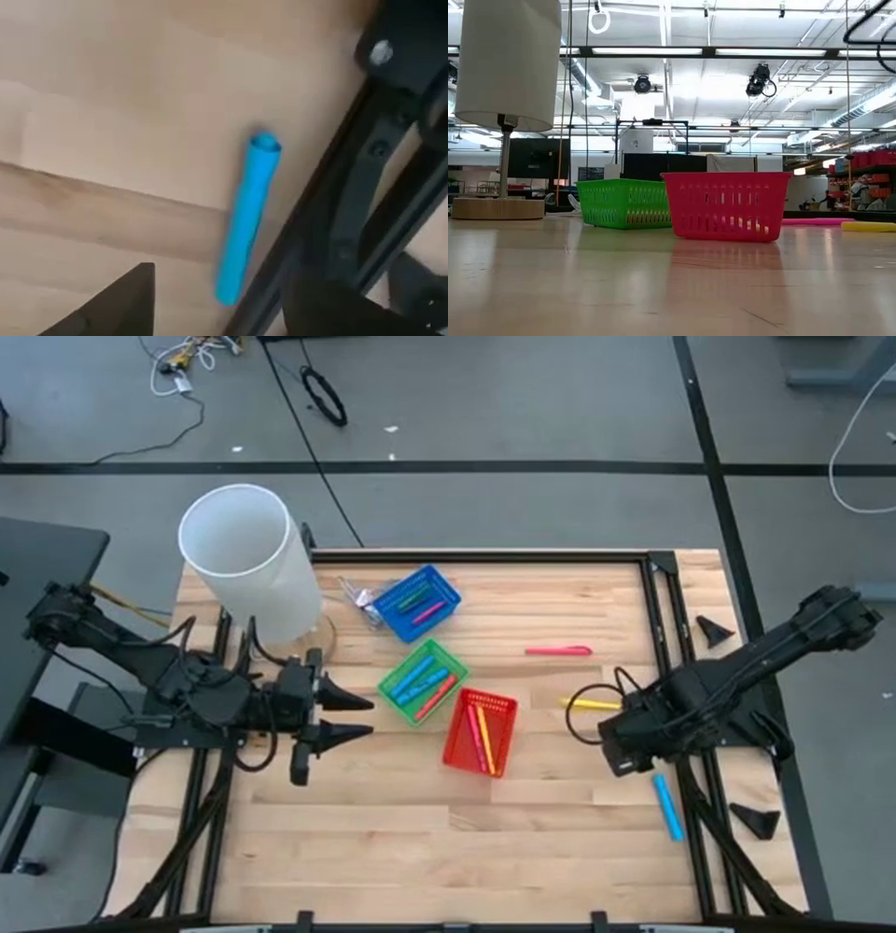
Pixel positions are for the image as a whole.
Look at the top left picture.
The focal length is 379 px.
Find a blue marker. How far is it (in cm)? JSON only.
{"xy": [240, 218], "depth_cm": 22.5}
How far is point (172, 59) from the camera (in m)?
0.183
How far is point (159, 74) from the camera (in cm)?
18.6
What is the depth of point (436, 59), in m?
0.164
